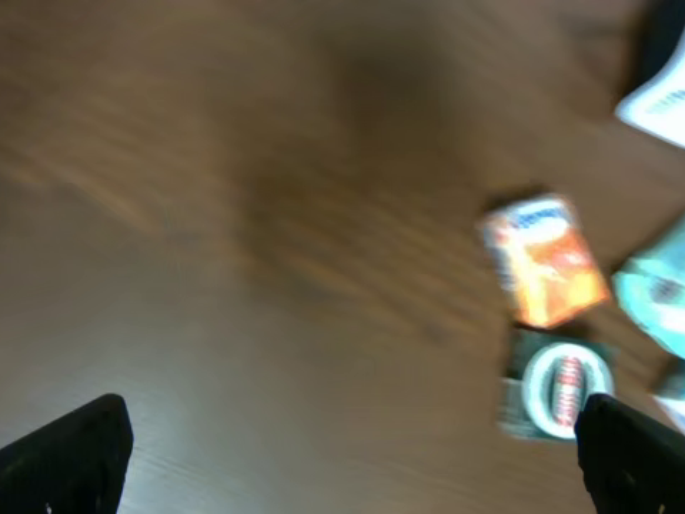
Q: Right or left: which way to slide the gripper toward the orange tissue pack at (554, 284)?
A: right
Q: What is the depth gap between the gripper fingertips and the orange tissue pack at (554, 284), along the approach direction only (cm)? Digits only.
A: 17.1
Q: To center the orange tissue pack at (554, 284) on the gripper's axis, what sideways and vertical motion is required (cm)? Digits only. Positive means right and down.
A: (12.3, 6.5)
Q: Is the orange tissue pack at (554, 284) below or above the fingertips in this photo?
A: above
